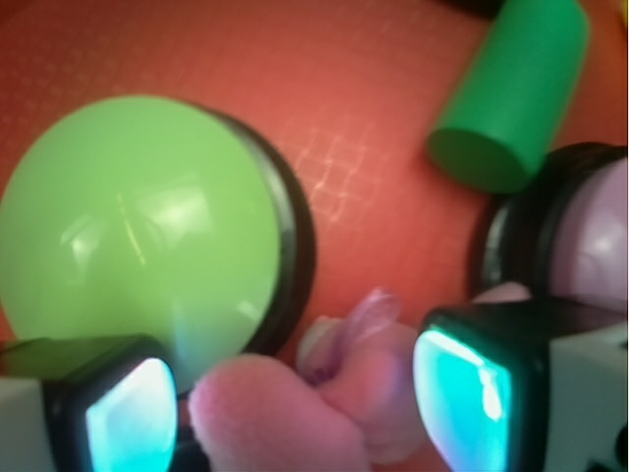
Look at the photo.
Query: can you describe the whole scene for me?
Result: a few colourful objects are lying on a reddish-orange textured surface, including a big shiny green dome with a dark rim, a green cylinder-like piece and a soft pink fuzzy thing. at the right edge there's a pale pink rounded object with a black band. two dark gripper fingers with glowing cyan pads reach in from the bottom corners.
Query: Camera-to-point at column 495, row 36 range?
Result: About 8.5 cm
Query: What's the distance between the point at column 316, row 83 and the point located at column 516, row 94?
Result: About 6.0 cm
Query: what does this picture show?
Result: it's a close-up of a gripper's two fingers around a fuzzy pink object, with a shiny green dome, a green cylinder-like piece and a pale pink rounded object on a red surface.
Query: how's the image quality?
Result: a bit blurry and soft, with some glare
